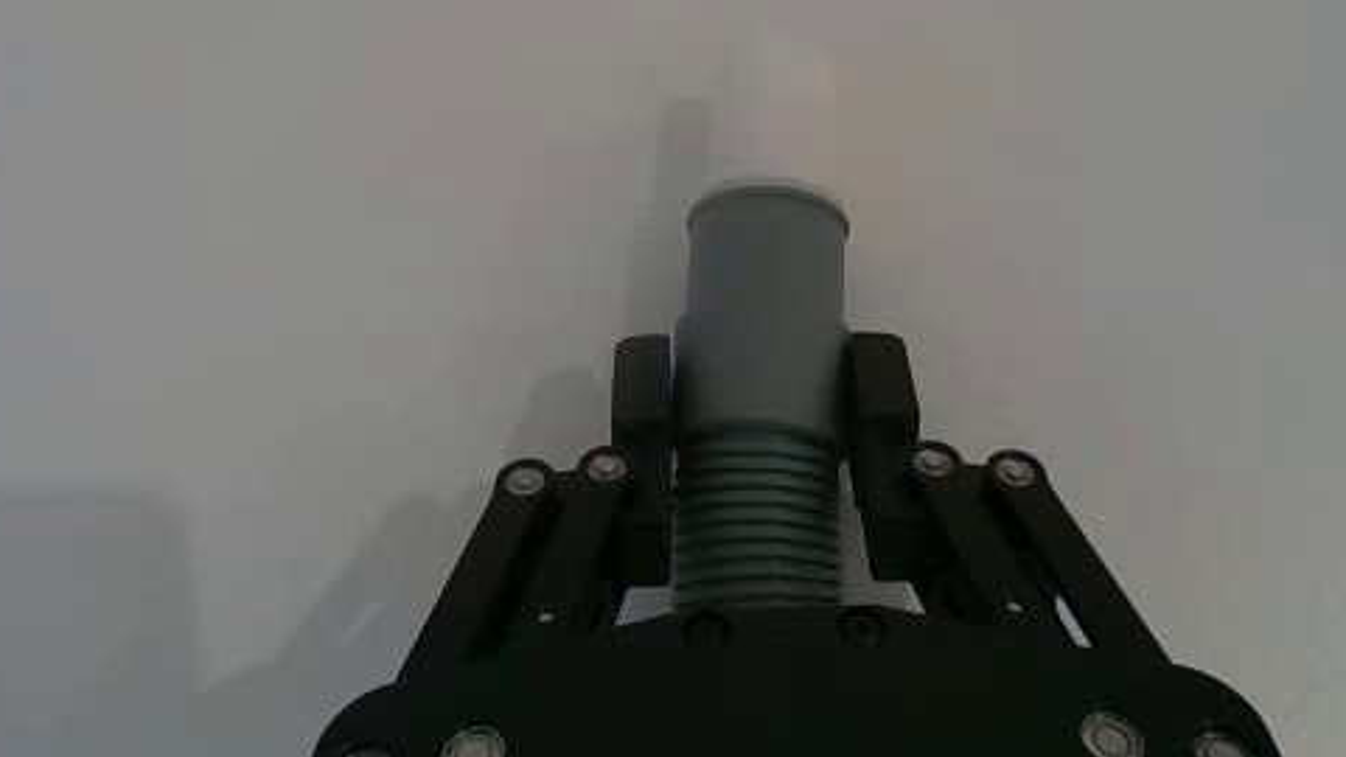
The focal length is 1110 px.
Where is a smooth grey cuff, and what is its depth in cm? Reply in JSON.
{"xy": [764, 273], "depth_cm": 16.8}
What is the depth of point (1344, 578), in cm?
17.2
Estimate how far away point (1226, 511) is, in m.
0.178
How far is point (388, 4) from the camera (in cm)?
23.5
